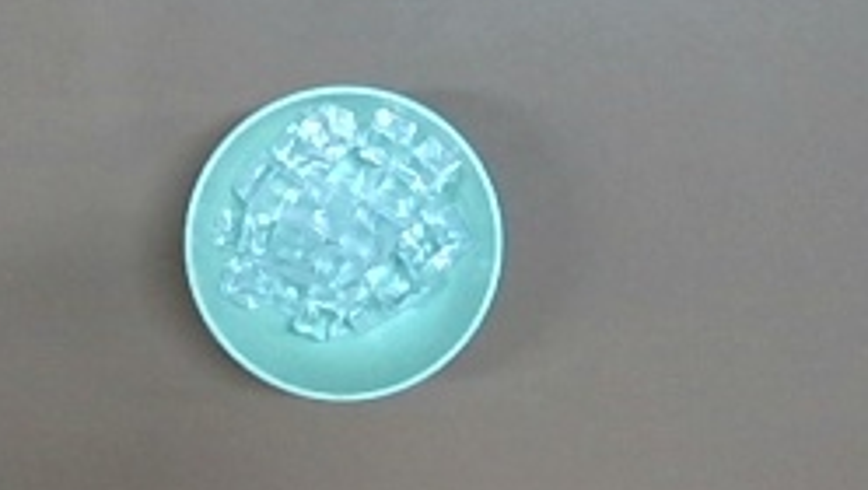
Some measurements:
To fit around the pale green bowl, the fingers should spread 13.6 cm.
